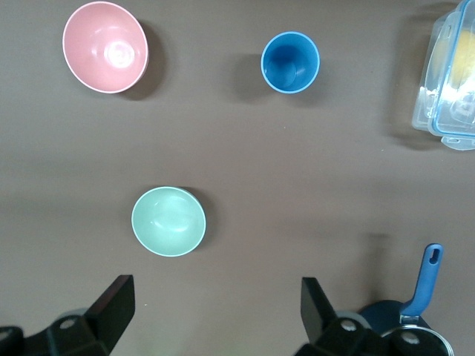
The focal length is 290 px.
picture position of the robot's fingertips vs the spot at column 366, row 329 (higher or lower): higher
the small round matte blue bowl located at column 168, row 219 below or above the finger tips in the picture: above
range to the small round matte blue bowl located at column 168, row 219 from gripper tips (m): 0.417
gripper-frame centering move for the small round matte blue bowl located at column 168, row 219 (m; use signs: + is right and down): [-0.123, 0.064]
